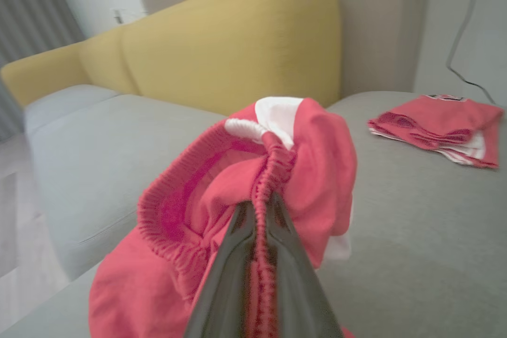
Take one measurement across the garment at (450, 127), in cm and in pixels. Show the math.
Physical span ~ 17.5 cm
Endpoints: (389, 110), (497, 140)
Apparent span = sqrt((497 - 389)**2 + (140 - 110)**2) = 112 px
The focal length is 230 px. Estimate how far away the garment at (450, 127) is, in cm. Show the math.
Distance = focal length * physical span / apparent span = 230 * 17.5 / 112 = 35.9 cm
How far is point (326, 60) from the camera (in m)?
0.664
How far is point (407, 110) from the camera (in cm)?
40.2
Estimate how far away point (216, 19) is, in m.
0.650
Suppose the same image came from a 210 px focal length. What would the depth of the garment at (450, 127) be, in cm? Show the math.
Distance = focal length * physical span / apparent span = 210 * 17.5 / 112 = 32.8 cm
